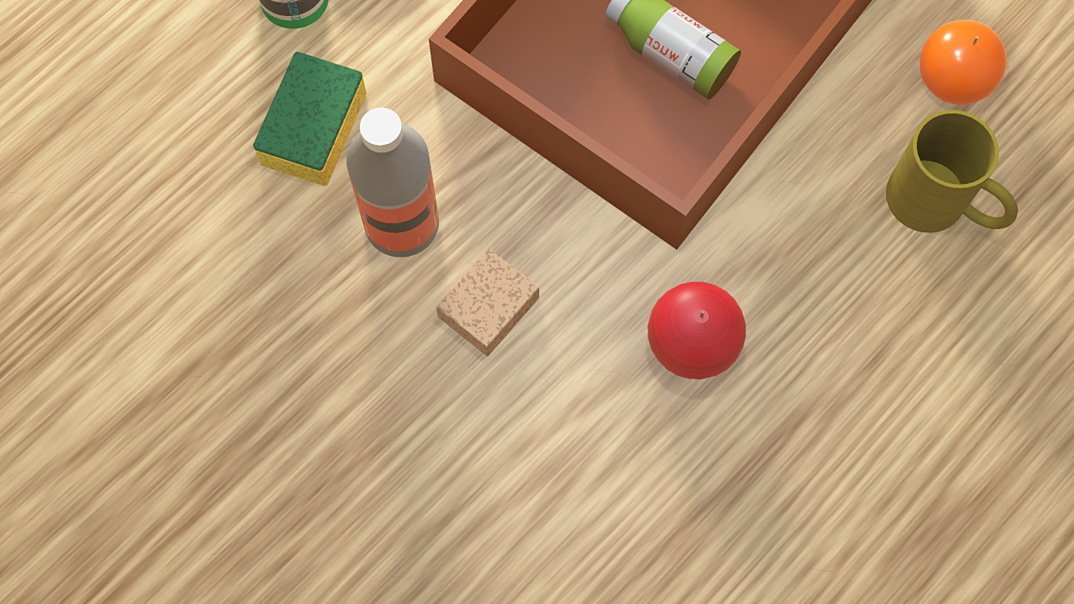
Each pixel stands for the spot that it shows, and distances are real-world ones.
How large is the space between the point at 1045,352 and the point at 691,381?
0.29 m

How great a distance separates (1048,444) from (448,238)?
1.692 ft

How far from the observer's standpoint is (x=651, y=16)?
4.118ft

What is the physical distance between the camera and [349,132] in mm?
1272

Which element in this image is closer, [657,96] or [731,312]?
[731,312]

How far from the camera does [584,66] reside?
129.5 centimetres

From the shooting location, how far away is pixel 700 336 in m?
1.14

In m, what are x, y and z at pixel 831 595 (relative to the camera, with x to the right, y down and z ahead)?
(0.228, 0.228, 1.149)

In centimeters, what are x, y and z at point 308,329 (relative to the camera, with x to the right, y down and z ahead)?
(-18.8, 2.2, 121.8)

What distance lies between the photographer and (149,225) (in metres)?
1.25

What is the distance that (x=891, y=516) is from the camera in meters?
1.17

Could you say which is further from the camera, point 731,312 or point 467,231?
point 467,231

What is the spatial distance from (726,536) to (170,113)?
1.946 feet

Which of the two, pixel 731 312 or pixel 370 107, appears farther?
pixel 370 107

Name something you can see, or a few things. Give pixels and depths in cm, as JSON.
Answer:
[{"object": "sponge", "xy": [310, 118], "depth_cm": 123.8}, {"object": "bottle", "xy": [676, 43], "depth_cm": 124.9}]

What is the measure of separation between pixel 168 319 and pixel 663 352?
408mm

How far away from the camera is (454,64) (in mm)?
1229

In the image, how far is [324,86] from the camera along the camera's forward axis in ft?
4.09
